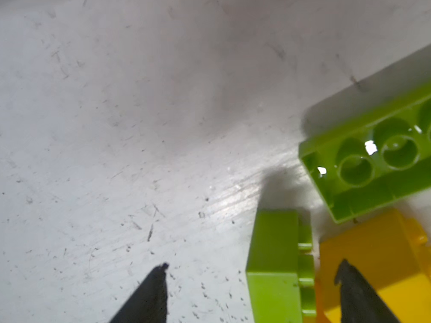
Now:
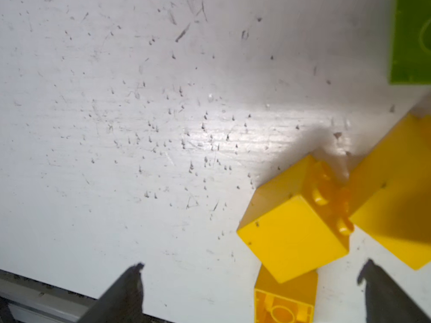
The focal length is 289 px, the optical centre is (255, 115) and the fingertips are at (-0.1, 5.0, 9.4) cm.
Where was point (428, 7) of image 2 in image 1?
[333, 157]
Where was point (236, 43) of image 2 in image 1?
[197, 223]
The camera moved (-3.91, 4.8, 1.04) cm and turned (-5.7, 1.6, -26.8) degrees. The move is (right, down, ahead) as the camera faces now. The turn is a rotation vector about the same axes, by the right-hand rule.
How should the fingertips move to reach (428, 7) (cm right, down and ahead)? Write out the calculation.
Match in image 1: (333, 157)
Lens distortion: small
With the camera's turn undone = (333, 157) rotated by (5.7, -1.6, 26.8) degrees = (303, 157)
Shift in y = 157 - 7 = 150 px
Pixels from centre = 157 - 115 = 42 px
Depth = (focal length * move down - pixels from centre * move ahead) / shift = (289 * 4.8 - 42 * 1.04) / 150 = (1387.2 - 43.68) / 150 = 1343.52 / 150 = 9.0 cm
Right of the camera ~ 5.4 cm
Down from the camera ~ -3.1 cm
Offset = (right, down, depth) - fingertips = (5.4, -3.1, 9.0) - (-0.1, 5.0, 9.4) = (5.5, -8.1, -0.4) cm
Would the fingertips close on that exact spot? no
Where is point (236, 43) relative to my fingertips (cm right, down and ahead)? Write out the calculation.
Match in image 1: (197, 223)
Lens distortion: small, but non-square pixels can throw off triangulation
Estimated depth ~ 13.3 cm
Right of the camera ~ -0.9 cm
Down from the camera ~ -3.1 cm
Offset = (right, down, depth) - fingertips = (-0.9, -3.1, 13.3) - (-0.1, 5.0, 9.4) = (-0.8, -8.1, 3.9) cm
Would the fingertips close on that exact spot? no
